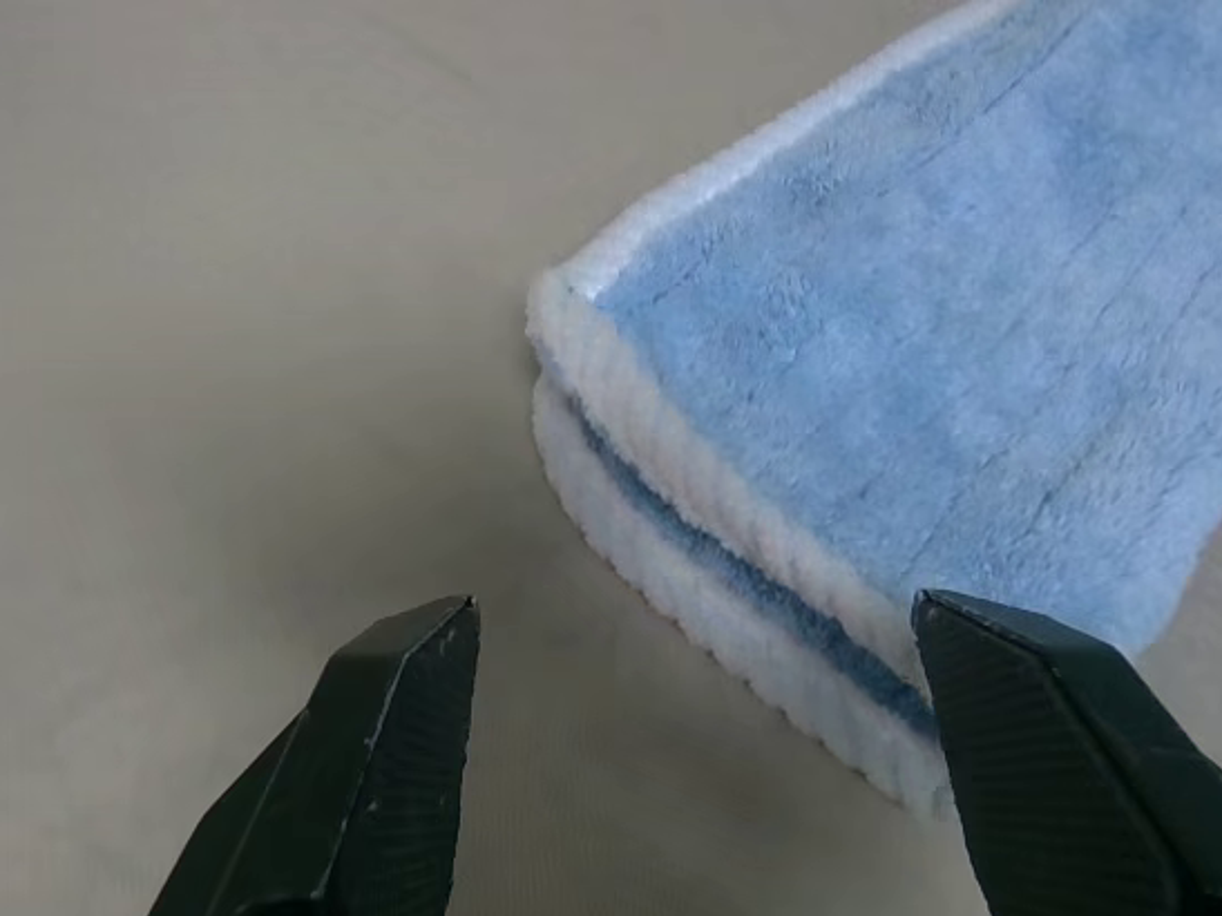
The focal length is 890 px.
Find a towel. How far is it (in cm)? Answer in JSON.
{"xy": [968, 334], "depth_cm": 14.6}
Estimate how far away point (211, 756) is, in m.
0.114
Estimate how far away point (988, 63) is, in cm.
18.1
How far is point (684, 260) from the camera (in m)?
0.143
